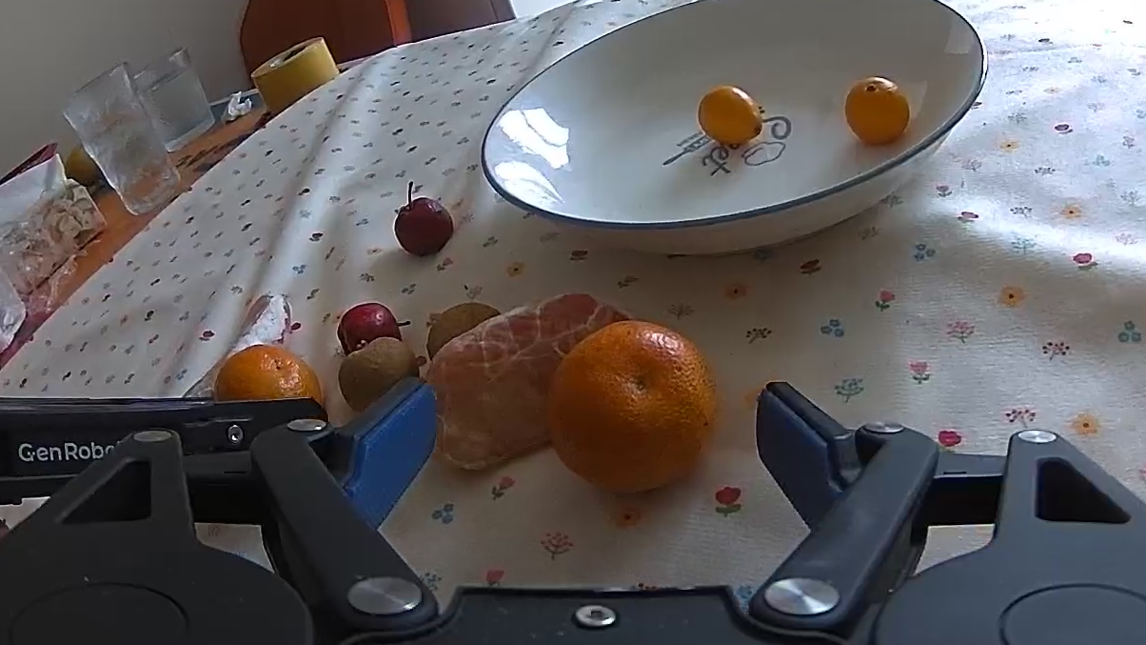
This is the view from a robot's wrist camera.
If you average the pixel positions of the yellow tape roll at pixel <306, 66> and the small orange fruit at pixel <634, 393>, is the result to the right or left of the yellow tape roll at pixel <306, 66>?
right

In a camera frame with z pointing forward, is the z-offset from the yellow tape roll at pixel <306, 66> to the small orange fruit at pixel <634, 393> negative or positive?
negative

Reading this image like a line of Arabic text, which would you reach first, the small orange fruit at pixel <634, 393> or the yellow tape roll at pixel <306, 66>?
the small orange fruit

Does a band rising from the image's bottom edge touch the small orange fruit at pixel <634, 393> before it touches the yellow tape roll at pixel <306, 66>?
yes

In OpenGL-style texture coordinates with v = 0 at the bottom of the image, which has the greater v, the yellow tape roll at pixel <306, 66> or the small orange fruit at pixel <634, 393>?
the yellow tape roll

